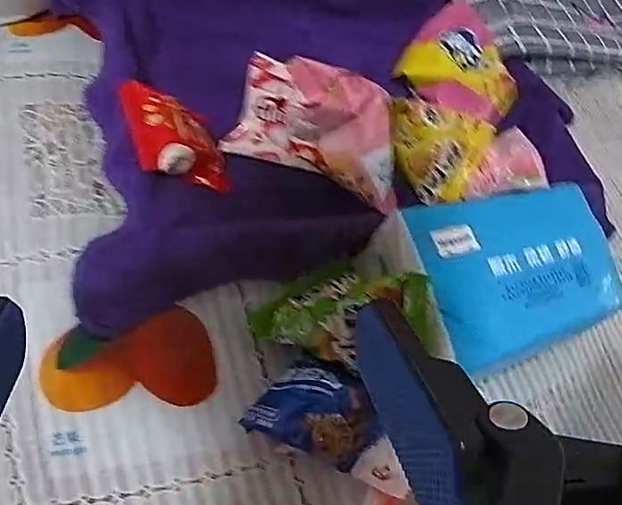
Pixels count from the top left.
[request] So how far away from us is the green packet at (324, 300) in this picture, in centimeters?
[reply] 25
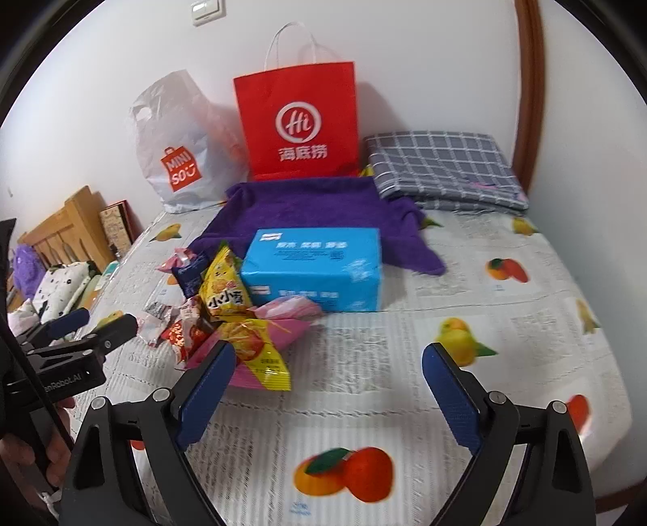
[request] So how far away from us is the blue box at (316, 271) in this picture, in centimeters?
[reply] 25
